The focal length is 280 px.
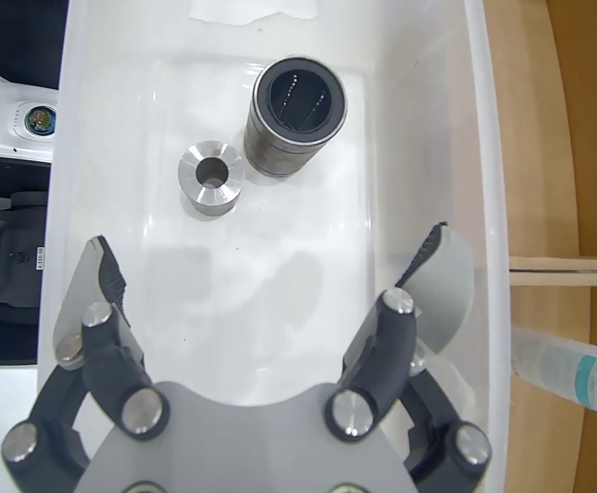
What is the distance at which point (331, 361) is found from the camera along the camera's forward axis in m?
0.221

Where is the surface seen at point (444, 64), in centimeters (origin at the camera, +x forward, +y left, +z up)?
(15.1, -8.1, 10.0)

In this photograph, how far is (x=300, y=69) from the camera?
13.9cm

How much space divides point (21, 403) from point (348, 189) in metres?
0.539

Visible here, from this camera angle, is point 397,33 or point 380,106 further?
point 380,106

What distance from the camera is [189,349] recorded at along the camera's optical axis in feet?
0.643

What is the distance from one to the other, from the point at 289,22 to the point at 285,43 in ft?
0.061

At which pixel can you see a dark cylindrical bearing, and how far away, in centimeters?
(295,116), 16.7 centimeters

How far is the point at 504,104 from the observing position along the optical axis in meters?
0.254

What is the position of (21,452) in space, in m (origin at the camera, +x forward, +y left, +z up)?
(0.056, 0.064, -0.049)

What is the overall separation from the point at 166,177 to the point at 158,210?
2.4cm

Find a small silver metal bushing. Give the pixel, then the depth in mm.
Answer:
[212,177], 157 mm

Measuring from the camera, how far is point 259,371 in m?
0.208

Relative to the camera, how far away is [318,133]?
14.2cm

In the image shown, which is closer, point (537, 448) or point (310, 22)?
point (310, 22)

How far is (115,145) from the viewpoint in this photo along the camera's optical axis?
15.4 centimetres

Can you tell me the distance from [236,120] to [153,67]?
0.074 m

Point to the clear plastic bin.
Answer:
(470, 96)

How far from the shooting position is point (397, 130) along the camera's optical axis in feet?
0.641
